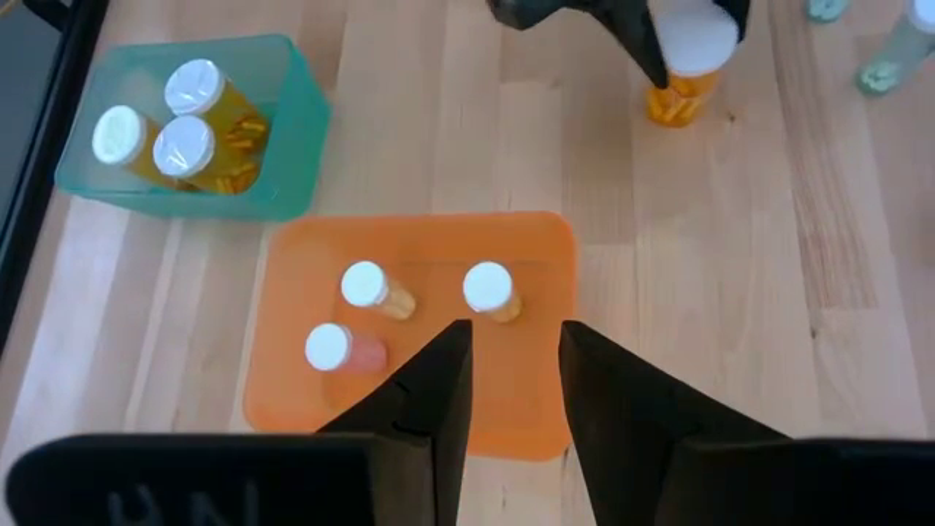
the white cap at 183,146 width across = 46 mm.
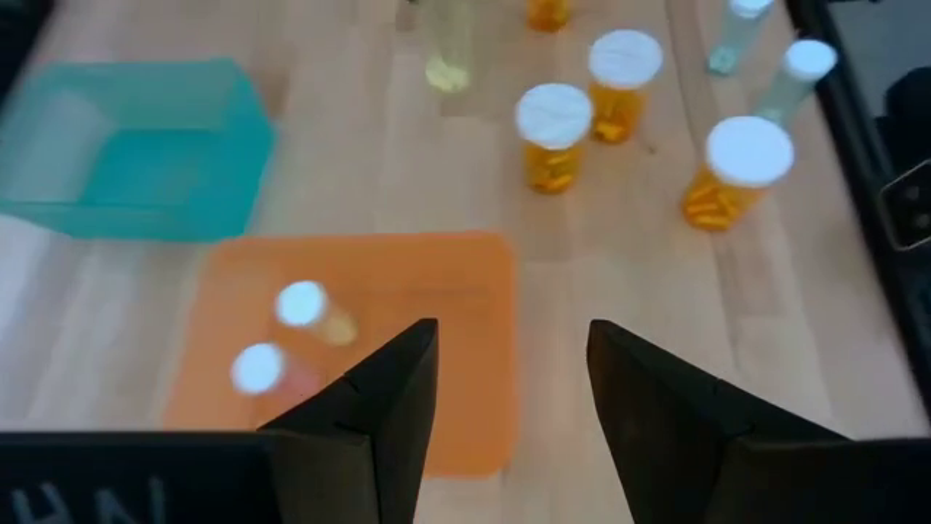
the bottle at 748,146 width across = 45 mm.
